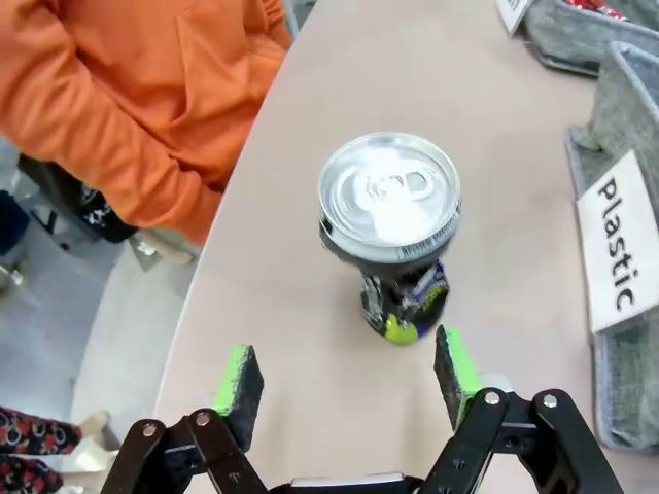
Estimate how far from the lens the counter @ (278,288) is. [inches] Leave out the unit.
10.5

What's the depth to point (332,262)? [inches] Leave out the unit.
10.6

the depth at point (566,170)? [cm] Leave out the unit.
27.5

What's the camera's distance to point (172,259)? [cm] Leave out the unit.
132.0

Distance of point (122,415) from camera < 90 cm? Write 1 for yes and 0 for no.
0

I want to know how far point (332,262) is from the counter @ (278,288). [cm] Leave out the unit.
4.3

